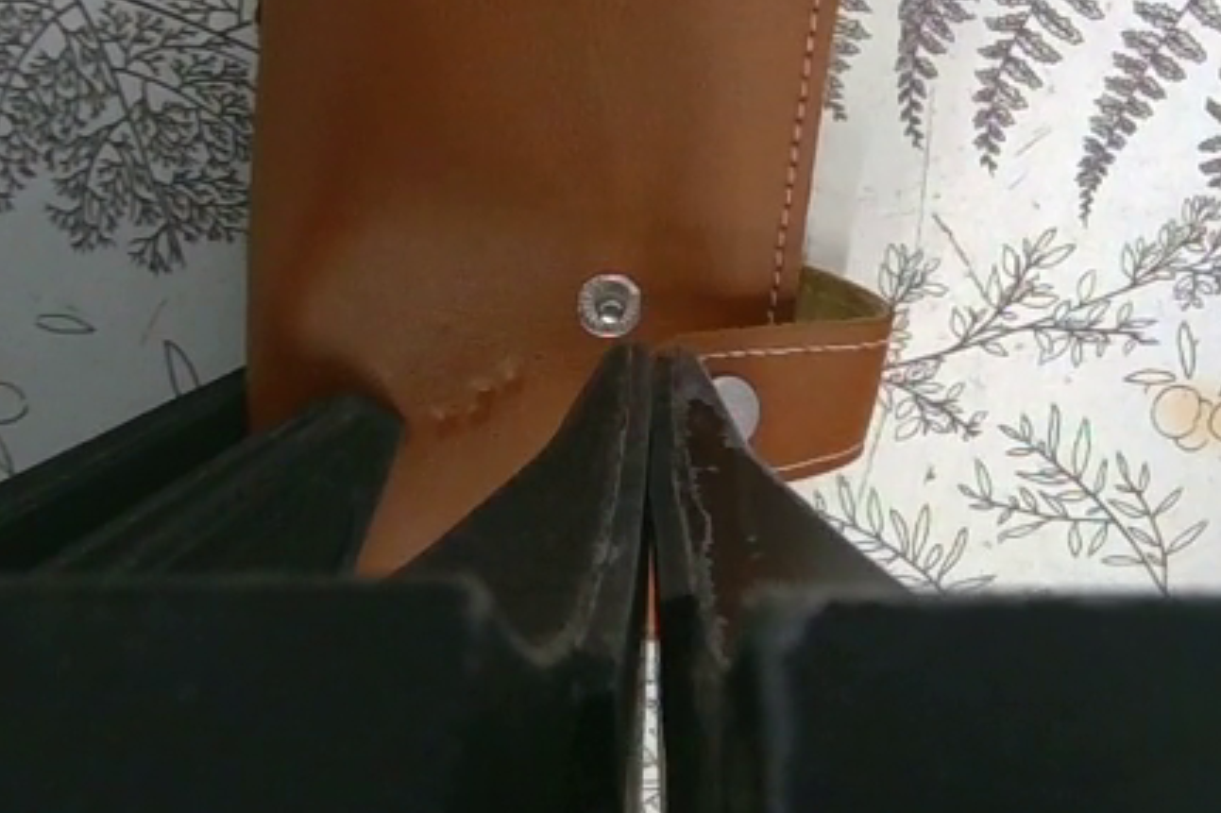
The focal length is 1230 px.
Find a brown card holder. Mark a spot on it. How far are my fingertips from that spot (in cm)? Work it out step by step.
Where the fingertips would meet: at (653, 380), depth ≈ 14.9 cm
Brown card holder: at (545, 72), depth ≈ 15.2 cm
Ahead = object depth - fingertip depth = 15.2 - 14.9 = 0.3 cm
Right of the fingertips ≈ -1.3 cm
Down from the fingertips ≈ -3.8 cm
Straight-line distance = √(ahead² + right² + down²) = √(0.3² + (-1.3)² + (-3.8)²) = 4.0 cm
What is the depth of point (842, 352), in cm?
16.7
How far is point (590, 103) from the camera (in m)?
0.154
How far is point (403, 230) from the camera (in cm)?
15.6
